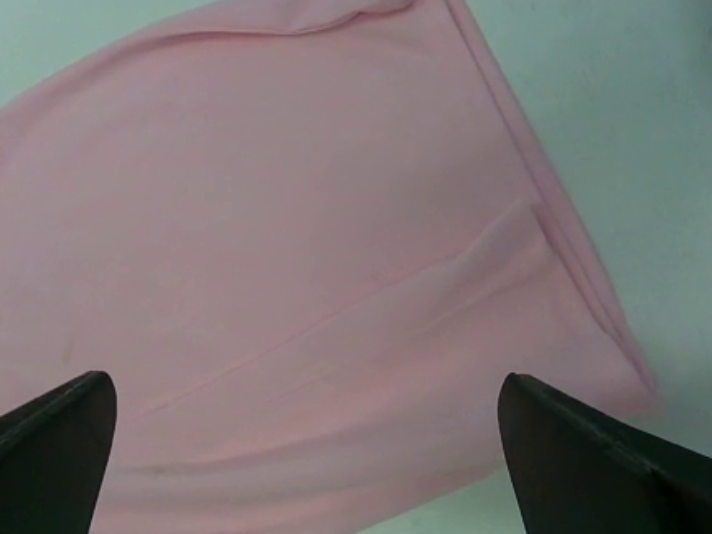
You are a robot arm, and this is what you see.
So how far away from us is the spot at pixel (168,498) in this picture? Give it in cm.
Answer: 34.6 centimetres
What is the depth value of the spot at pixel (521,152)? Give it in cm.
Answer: 33.7 centimetres
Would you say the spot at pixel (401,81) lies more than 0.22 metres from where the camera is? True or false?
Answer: true
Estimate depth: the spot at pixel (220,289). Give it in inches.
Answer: 14.3 inches
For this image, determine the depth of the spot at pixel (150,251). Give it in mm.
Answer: 379 millimetres
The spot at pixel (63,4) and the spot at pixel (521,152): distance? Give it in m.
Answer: 0.320 metres
